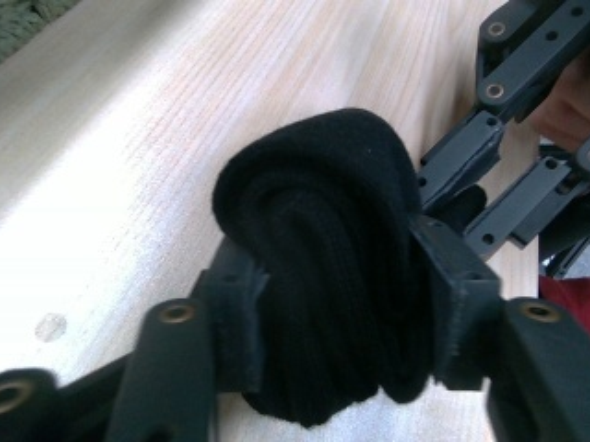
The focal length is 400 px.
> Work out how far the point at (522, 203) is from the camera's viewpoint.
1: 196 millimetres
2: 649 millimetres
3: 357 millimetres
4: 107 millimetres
4
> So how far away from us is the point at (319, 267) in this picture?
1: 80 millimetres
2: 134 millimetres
1
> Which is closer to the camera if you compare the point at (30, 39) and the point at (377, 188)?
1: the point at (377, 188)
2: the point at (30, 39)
1
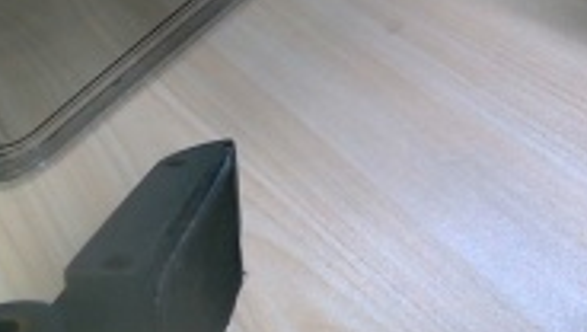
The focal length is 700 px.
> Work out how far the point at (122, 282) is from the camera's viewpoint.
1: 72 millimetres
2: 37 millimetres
1
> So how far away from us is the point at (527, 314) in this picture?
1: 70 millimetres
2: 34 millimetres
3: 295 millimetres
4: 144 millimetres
4
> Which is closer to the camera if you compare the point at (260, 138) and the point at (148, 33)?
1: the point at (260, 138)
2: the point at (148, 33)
1
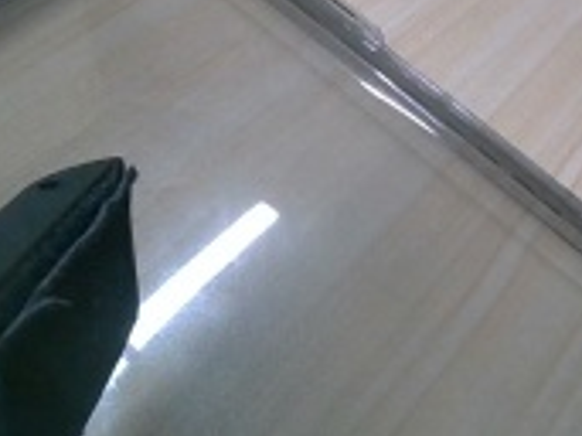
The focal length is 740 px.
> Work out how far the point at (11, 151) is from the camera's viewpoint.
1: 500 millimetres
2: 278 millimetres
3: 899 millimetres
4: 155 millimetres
4
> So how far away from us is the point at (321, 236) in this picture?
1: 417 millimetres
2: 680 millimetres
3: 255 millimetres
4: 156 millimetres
4
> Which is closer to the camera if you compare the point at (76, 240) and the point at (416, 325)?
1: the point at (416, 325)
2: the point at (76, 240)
2
